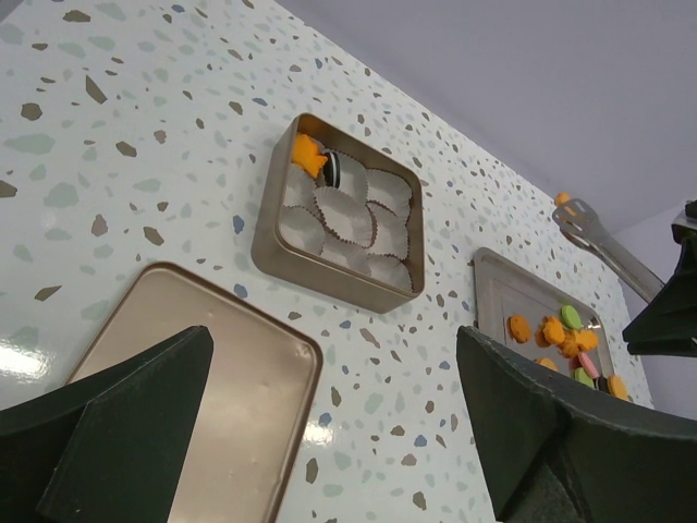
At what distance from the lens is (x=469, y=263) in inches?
25.34

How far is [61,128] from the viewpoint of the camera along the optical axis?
0.368 m

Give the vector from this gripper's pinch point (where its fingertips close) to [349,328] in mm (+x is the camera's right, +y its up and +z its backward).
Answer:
(1, -44, -313)

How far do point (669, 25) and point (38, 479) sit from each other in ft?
2.802

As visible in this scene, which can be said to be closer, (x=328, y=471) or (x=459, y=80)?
(x=328, y=471)

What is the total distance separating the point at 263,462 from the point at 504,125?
0.727m

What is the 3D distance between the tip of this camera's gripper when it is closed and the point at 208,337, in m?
0.043

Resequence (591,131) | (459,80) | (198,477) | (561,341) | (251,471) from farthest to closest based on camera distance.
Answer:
(591,131)
(459,80)
(561,341)
(251,471)
(198,477)

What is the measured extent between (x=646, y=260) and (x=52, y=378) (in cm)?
110.4

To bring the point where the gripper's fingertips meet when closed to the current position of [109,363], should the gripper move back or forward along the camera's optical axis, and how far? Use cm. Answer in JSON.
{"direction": "forward", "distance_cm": 16.9}

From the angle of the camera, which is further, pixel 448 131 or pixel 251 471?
pixel 448 131

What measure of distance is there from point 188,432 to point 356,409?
0.317 m

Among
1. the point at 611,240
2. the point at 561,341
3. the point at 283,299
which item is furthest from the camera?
the point at 561,341

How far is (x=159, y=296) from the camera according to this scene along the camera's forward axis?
358mm

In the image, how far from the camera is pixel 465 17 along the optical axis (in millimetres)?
648

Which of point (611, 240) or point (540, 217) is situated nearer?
point (611, 240)

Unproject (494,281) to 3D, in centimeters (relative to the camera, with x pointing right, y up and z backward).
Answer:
(21.7, -2.6, -66.1)

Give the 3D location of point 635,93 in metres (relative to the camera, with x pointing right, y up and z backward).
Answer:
(0.482, 0.296, -0.722)

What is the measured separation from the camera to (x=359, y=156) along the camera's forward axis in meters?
0.532

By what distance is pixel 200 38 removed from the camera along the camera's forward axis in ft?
1.669

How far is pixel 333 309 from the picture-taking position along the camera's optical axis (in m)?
0.461

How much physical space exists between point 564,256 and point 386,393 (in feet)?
1.855

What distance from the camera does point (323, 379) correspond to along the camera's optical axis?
41.8cm

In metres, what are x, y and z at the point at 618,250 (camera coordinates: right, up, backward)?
(0.297, 0.017, -0.476)

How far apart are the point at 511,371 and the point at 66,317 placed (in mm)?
331

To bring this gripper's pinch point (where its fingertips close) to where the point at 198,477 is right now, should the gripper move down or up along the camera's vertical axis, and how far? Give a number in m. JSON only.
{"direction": "down", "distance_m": 0.137}

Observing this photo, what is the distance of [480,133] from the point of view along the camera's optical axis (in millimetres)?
823
